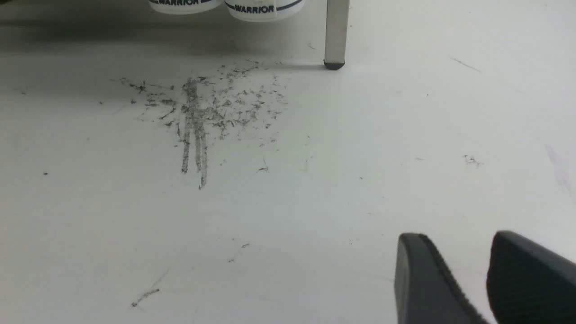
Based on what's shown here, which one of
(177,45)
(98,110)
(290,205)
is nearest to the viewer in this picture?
(290,205)

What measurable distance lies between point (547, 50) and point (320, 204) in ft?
1.105

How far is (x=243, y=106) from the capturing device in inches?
14.10

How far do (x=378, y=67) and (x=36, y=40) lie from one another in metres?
0.360

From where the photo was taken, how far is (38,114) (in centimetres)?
34.4

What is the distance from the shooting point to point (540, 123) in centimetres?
34.6

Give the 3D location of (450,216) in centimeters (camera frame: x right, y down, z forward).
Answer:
(10.8, 3.4, 27.3)

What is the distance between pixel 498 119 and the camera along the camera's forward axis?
0.349 metres

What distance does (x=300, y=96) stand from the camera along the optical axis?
1.215 feet

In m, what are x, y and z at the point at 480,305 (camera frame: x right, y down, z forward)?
(0.107, 0.078, 0.228)

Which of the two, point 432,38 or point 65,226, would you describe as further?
point 432,38

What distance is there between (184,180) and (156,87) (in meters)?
0.128

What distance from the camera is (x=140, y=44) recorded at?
433 millimetres

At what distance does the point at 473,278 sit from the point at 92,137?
29.0 cm

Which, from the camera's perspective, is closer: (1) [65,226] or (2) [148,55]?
(1) [65,226]

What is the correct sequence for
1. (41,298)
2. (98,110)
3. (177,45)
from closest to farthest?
(41,298) < (98,110) < (177,45)

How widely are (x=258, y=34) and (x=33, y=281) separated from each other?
1.069 ft

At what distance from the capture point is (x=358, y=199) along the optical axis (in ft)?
0.927

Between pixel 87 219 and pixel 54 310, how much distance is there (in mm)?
62

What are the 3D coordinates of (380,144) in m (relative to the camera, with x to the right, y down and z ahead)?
(0.074, -0.017, 0.325)

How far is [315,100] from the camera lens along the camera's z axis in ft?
1.205

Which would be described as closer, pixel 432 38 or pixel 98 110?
pixel 98 110

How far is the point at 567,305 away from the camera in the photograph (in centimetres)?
8.9
